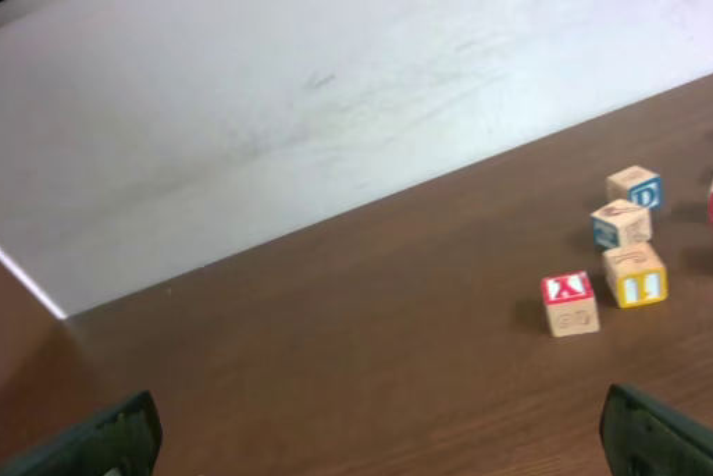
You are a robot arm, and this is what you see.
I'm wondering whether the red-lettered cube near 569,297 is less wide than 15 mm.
No.
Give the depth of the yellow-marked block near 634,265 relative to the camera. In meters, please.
0.303 m.
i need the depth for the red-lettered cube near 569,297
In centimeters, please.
30.1 cm.
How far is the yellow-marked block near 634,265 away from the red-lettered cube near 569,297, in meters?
0.050 m.
